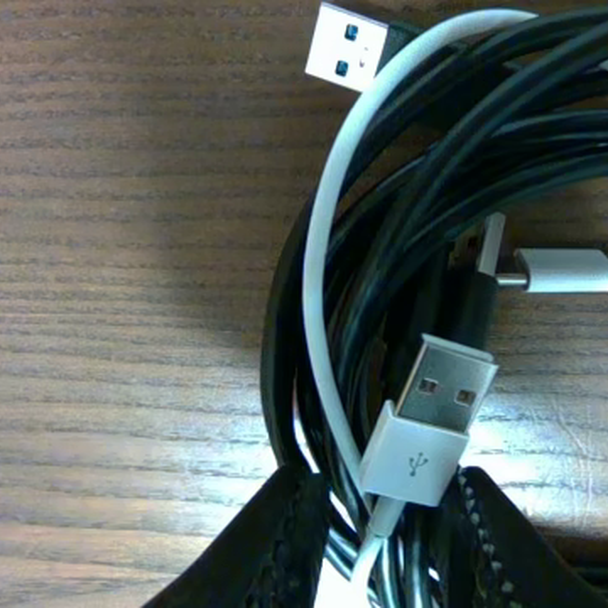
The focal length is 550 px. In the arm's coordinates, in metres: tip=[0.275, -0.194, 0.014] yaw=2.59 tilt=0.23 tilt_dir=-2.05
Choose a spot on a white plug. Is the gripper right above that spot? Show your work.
White plug: pixel (424, 414)
Going straight down, the gripper lands at: (375, 498)
Error right in the image: about 0.007 m
Error up in the image: about 0.019 m
Image right, in the arm's axes = (cos(yaw), sin(yaw)) = (cos(2.59), sin(2.59)) = (-0.852, 0.524)
Image up, in the arm's axes = (-sin(yaw), cos(yaw)) = (-0.524, -0.852)
Move = error right * image right + error up * image up = 0.007 * (-0.852, 0.524) + 0.019 * (-0.524, -0.852) = (-0.016, -0.013) m
Target = tip + move = (0.275, -0.194) + (-0.016, -0.013) = (0.259, -0.207) m
Length of the move = sqrt((-0.016)^2 + (-0.013)^2) = 0.021 m
Lined up (within 0.02 m)? 0.021 >= 0.02, so no
